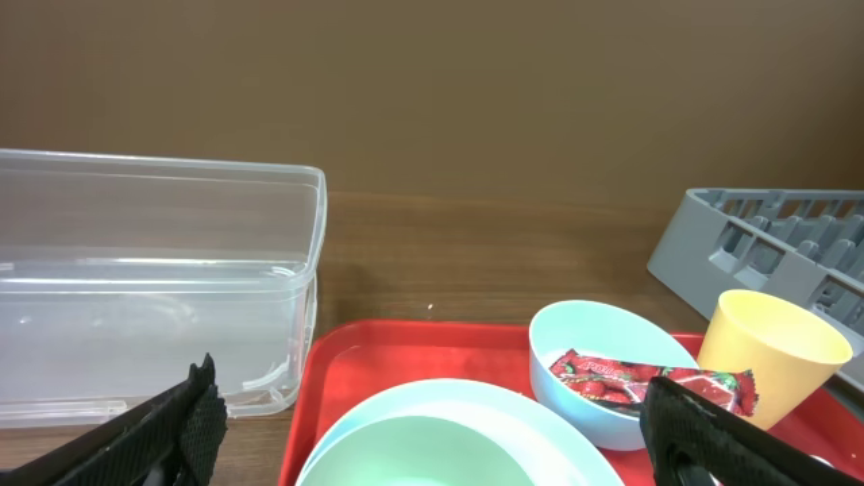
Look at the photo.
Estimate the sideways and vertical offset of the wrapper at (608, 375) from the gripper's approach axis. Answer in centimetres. right: 13 centimeters; down: 15 centimeters
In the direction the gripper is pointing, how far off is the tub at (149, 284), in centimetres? 12 centimeters
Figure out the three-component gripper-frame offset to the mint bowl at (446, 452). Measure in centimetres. right: 1 centimeter; down: 14 centimeters; forward: 10 centimeters
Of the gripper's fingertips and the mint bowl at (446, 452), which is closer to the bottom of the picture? the mint bowl at (446, 452)
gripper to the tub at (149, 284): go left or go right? left
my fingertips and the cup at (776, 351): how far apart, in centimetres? 28 centimeters
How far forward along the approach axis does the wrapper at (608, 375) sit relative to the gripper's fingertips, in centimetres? 17 centimeters
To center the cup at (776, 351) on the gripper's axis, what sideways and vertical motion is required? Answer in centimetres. right: 22 centimeters; down: 11 centimeters
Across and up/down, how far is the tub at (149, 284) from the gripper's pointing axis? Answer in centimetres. left: 15 centimeters; down: 5 centimeters
